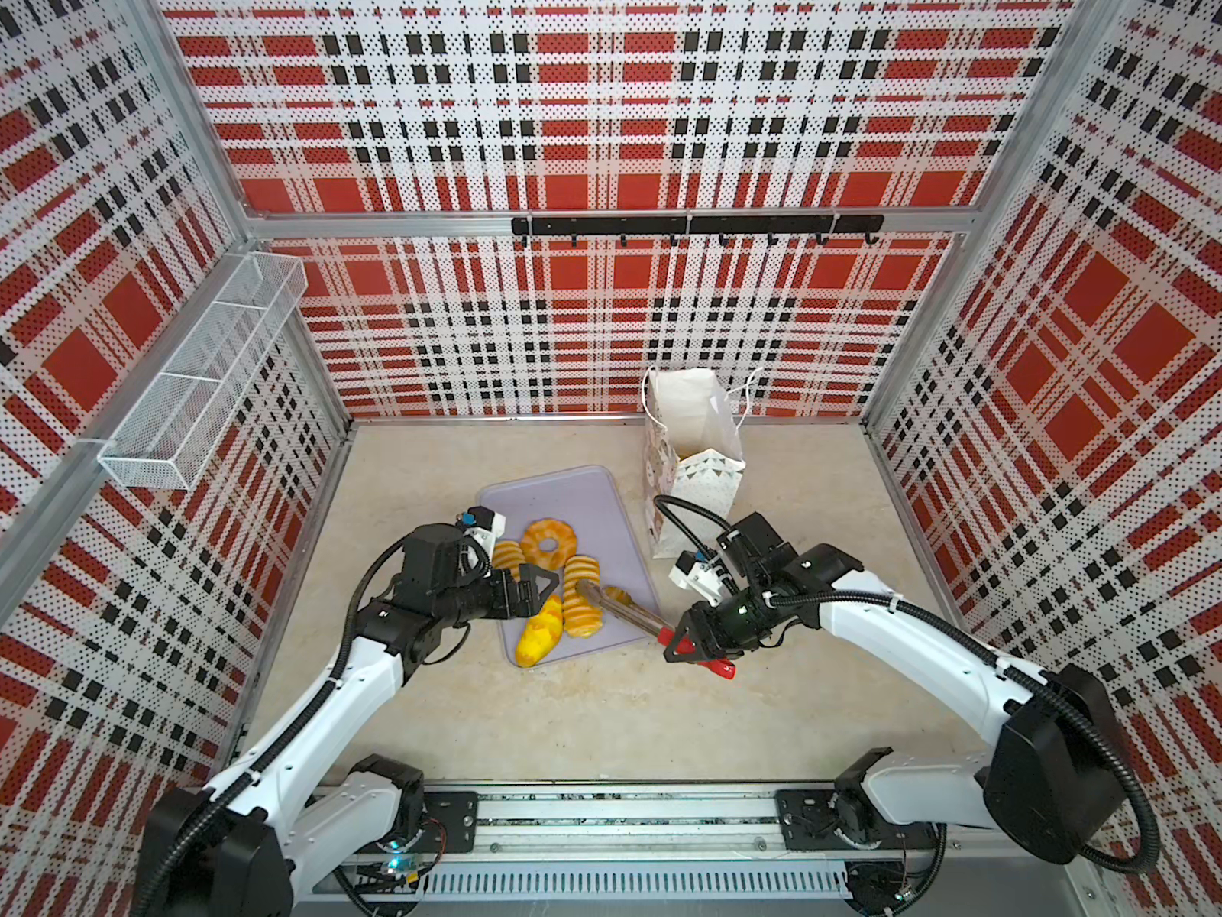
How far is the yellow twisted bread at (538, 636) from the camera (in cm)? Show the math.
True size ≈ 10.3 cm
Opposite edges: (515, 659), (562, 612)
Apparent size = √((562 − 515)² + (659 − 612)²) = 66 px
Focal length ≈ 560 px
Distance from the camera = focal length × true size / apparent size = 560 × 10.3 / 66 = 87.4 cm
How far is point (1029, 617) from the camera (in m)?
0.84
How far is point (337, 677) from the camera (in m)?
0.52
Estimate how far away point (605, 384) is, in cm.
123.4
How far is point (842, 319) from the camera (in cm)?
108.9
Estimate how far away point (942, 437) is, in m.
1.05
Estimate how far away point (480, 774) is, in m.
0.80
